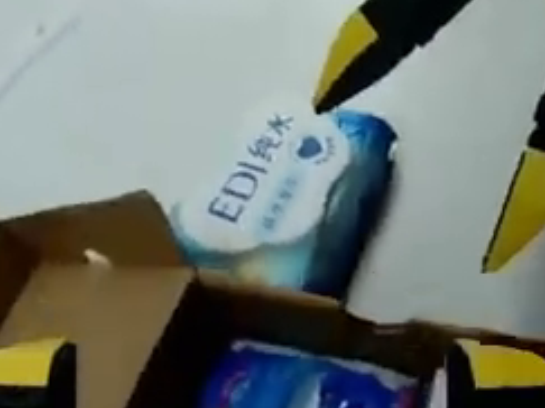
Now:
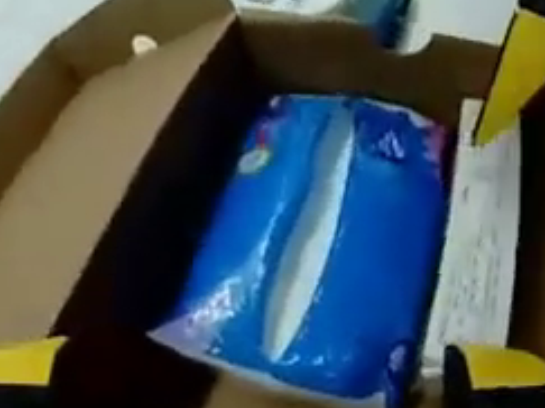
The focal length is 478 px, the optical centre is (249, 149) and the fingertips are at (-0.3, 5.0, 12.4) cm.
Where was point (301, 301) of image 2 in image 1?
out of view
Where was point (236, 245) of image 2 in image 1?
out of view
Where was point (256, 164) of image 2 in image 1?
out of view
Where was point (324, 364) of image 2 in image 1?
out of view
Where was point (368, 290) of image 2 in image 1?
out of view
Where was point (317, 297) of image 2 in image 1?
out of view
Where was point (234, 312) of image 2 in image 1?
out of view
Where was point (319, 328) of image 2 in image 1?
out of view
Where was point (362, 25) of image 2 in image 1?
[332, 278]
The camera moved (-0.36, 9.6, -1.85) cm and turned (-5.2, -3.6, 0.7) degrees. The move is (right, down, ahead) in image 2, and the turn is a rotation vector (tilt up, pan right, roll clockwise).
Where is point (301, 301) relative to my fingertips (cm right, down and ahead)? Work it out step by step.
Same point in image 1: out of view, so can't triangulate
Depth ~ 16.1 cm
Right of the camera ~ 1.8 cm
Down from the camera ~ 5.3 cm
Offset = (right, down, depth) - fingertips = (1.8, 5.3, 16.1) - (-0.3, 5.0, 12.4) = (2.1, 0.3, 3.7) cm
Is that point where the fingertips would close? no
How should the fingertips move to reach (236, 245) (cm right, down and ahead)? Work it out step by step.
Same point in image 1: out of view, so can't triangulate
Depth ~ 18.0 cm
Right of the camera = (x - centre x) * depth / focal length = (236 - 249) * 18.0 / 478 = -0.5 cm
Down from the camera = (y - centre y) * depth / focal length = (245 - 149) * 18.0 / 478 = 3.6 cm
Offset = (right, down, depth) - fingertips = (-0.5, 3.6, 18.0) - (-0.3, 5.0, 12.4) = (-0.2, -1.4, 5.6) cm
Is that point where the fingertips would close? no
